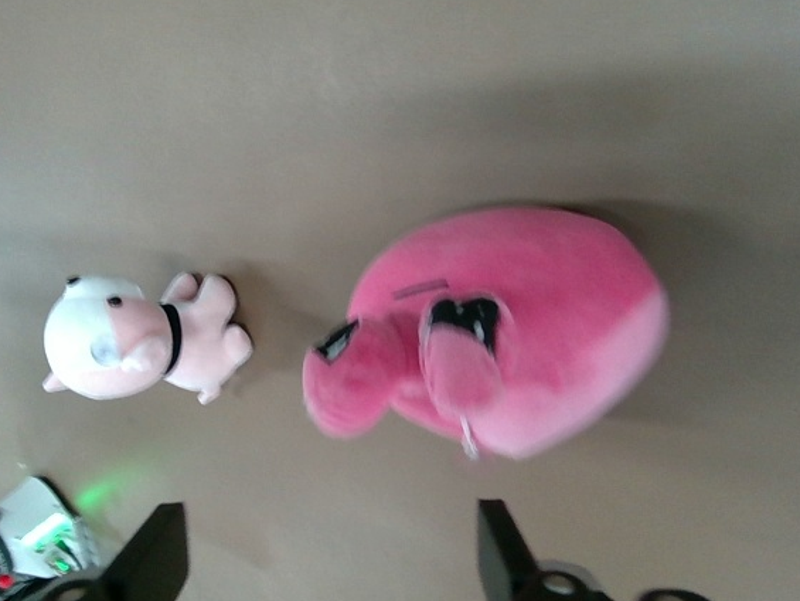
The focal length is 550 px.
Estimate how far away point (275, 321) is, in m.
0.550
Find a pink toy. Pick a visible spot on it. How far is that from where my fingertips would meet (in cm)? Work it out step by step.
Where the fingertips would meet: pixel (332, 515), depth: about 16.4 cm
Pink toy: pixel (501, 326), depth: about 23.4 cm
Ahead = object depth - fingertip depth = 23.4 - 16.4 = 7.0 cm
Right of the fingertips: about 6.8 cm
Down from the fingertips: about -5.5 cm
Distance = sqrt(ahead^2 + right^2 + down^2) = sqrt(7.0^2 + 6.8^2 + (-5.5)^2) = 11.2 cm
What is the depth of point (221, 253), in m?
0.557
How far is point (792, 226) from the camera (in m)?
0.294
